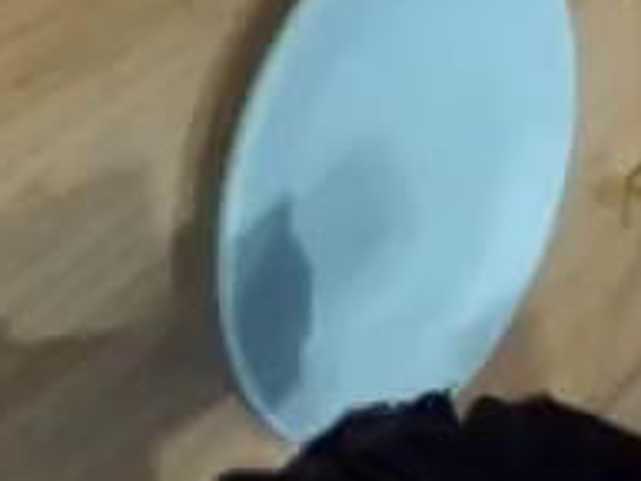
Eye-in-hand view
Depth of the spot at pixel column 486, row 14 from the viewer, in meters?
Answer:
0.258
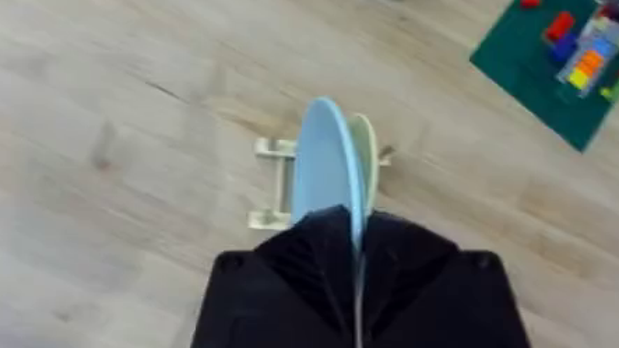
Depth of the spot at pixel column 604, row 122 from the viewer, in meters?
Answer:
0.540
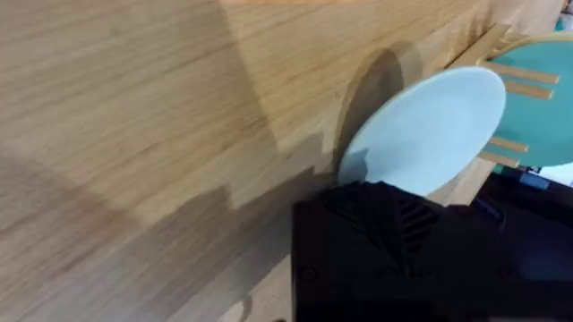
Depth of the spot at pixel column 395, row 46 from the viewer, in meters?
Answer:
0.187
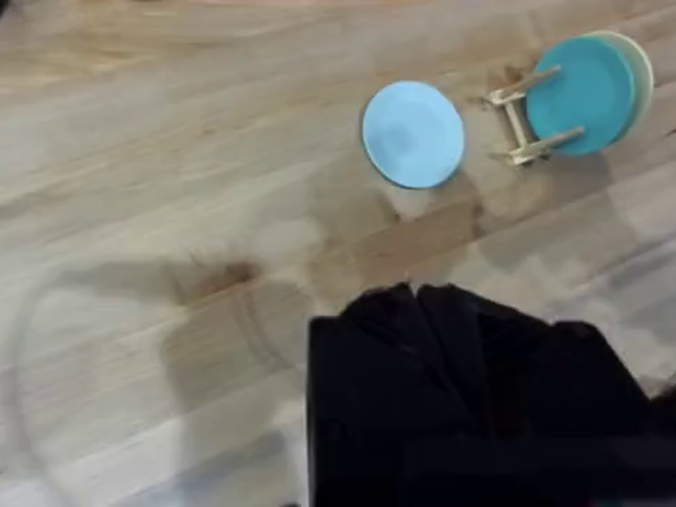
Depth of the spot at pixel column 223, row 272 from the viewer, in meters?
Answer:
0.471
